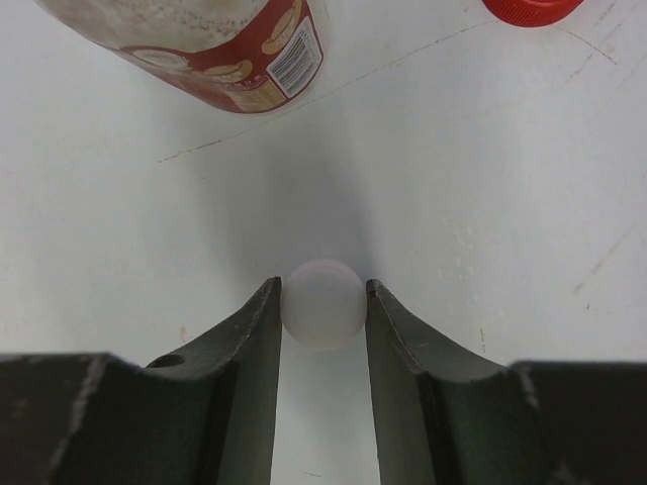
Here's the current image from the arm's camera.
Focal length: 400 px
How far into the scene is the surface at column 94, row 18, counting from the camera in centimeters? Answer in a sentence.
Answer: It's 7.3 centimeters away.
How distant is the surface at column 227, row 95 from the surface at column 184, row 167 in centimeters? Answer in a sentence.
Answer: I'd say 4.4 centimeters.
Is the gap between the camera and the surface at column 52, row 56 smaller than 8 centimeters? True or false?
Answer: false
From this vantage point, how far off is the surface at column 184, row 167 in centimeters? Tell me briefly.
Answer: 15.3 centimeters or so.
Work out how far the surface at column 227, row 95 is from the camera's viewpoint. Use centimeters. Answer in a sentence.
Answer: I'd estimate 12.0 centimeters.
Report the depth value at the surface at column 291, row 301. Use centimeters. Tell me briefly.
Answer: Around 13.8 centimeters.
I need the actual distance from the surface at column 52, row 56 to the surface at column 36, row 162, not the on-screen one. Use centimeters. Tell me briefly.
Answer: Looks like 4.2 centimeters.
